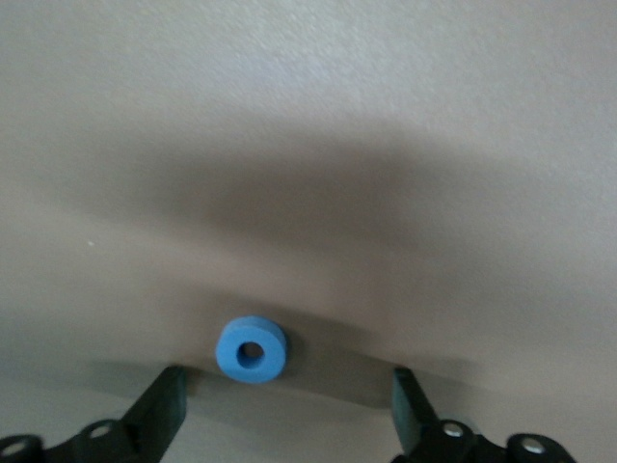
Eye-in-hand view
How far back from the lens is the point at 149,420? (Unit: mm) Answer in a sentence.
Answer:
Measured from the camera, the point at 149,420 is 120 mm away.
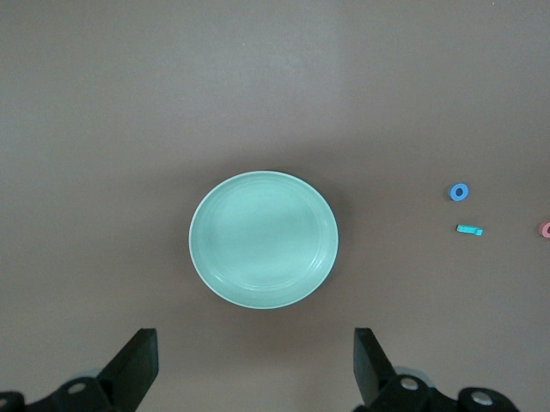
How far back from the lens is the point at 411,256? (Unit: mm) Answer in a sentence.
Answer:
Measured from the camera, the point at 411,256 is 485 mm away.
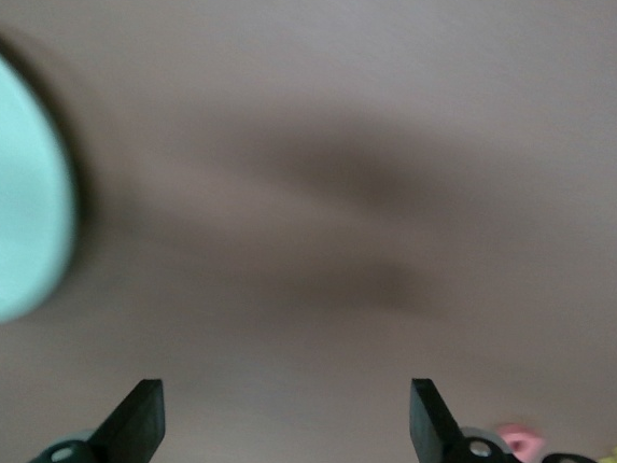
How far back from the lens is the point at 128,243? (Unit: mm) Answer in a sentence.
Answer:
Measured from the camera, the point at 128,243 is 266 mm away.
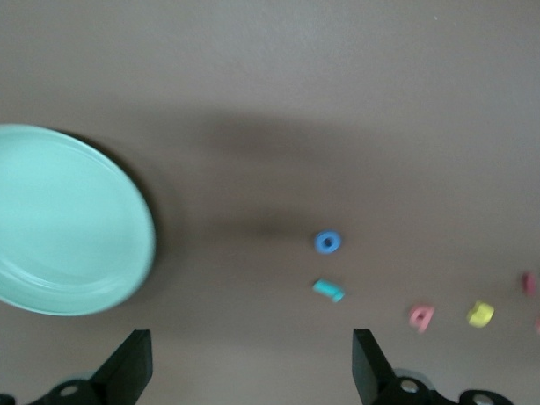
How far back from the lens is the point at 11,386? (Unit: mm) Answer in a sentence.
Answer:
Measured from the camera, the point at 11,386 is 424 mm away.
